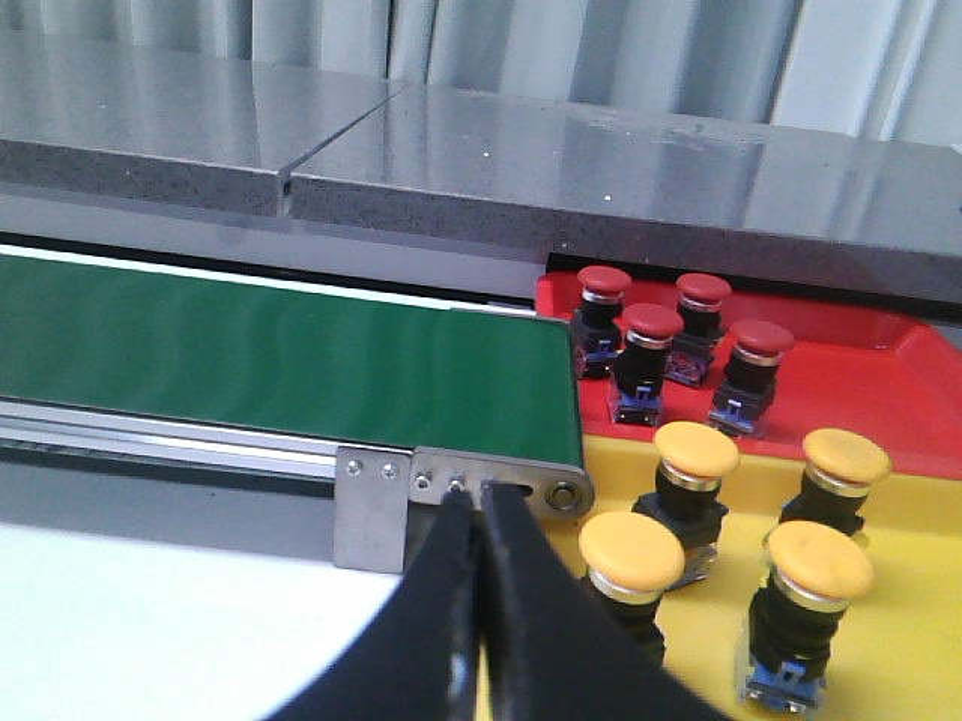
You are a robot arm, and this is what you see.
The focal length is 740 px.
If you covered the half of the photo that doesn't show the red cap at (759, 337), which half would stay visible, left or right?
1) left 2) right
=> 2)
Which side edge of the image, right or left, would the yellow button at (626, 547) reach if pushed sideways along the longest route out?
1) right 2) left
=> 2)
Would `dist(the yellow button at (626, 547)) > dist(the red button at (653, 322))` evaluate to true, with dist measured from the camera?
1) yes 2) no
=> 2)
